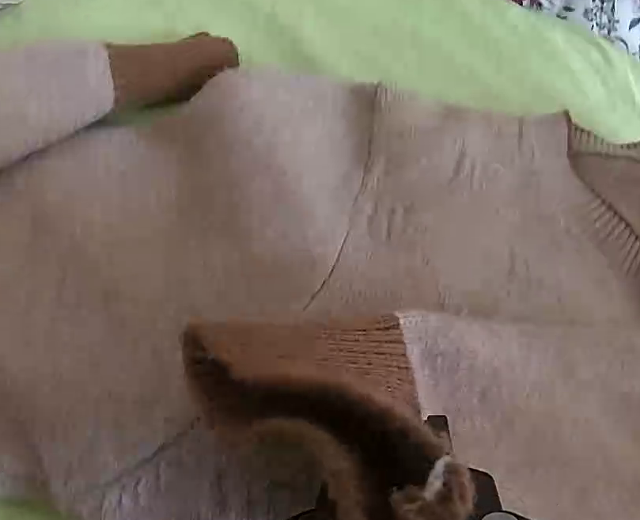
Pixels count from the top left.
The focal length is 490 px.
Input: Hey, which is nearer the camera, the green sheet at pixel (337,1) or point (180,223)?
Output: Point (180,223), by the look of it.
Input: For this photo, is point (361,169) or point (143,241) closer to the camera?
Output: It looks like point (143,241) is nearer.
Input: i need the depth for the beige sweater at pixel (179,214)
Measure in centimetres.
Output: Close to 17 centimeters.
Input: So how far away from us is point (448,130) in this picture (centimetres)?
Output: 21 centimeters, roughly.
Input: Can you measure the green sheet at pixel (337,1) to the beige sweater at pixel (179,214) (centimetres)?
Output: Straight line: 18 centimeters.
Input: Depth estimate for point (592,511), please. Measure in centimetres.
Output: 12 centimeters, roughly.
